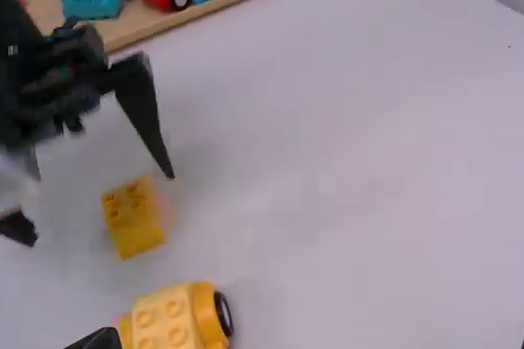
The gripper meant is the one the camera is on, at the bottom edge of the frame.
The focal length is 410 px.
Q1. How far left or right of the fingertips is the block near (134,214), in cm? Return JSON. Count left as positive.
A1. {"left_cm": 13.2}

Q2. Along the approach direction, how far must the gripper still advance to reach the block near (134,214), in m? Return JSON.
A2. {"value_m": 0.179}

